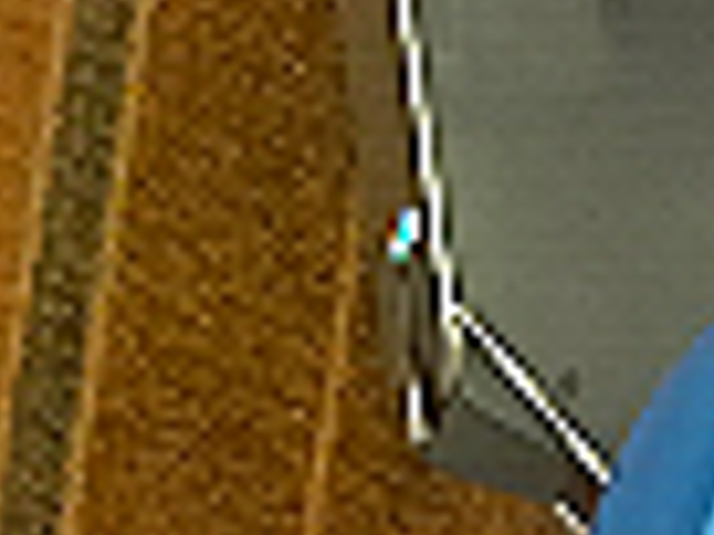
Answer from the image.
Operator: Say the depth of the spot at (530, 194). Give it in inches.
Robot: 17.1 inches
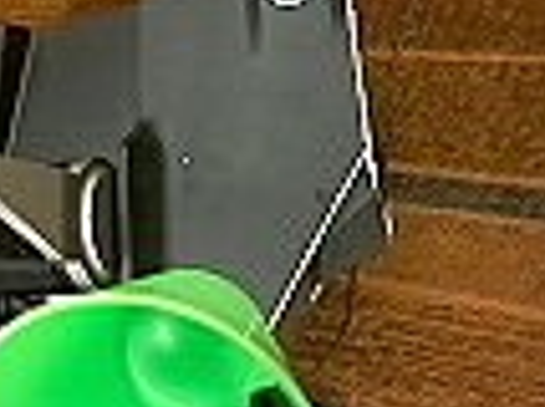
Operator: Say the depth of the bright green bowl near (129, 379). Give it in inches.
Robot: 6.7 inches
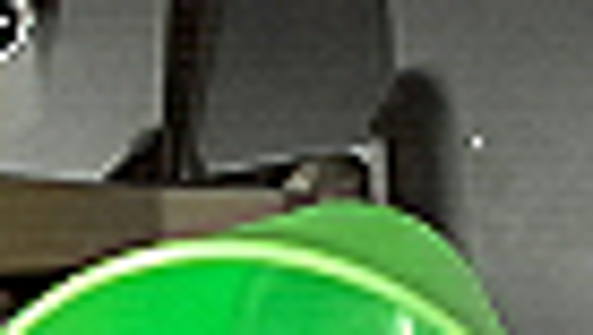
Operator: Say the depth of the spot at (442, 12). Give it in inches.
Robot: 18.5 inches
